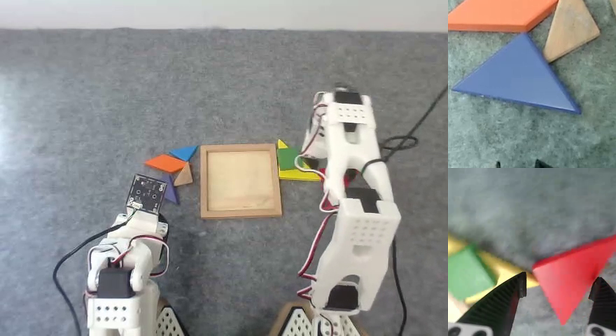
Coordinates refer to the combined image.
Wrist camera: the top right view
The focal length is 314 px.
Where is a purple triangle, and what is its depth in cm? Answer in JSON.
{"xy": [516, 78], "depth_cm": 15.5}
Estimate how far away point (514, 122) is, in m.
0.16
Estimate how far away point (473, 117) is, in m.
0.17
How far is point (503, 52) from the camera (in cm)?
15.7
